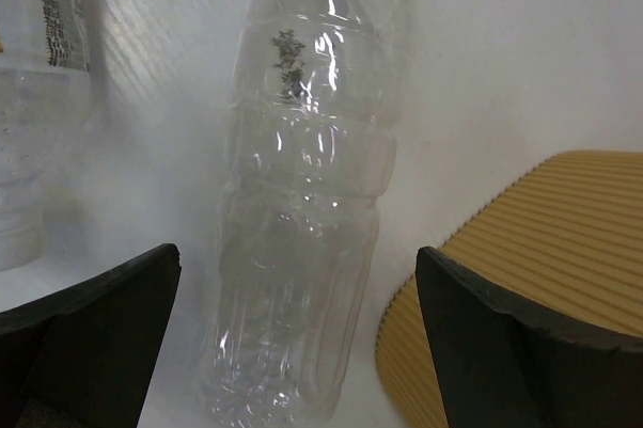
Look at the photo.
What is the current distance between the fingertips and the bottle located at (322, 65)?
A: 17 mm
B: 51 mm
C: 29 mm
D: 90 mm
D

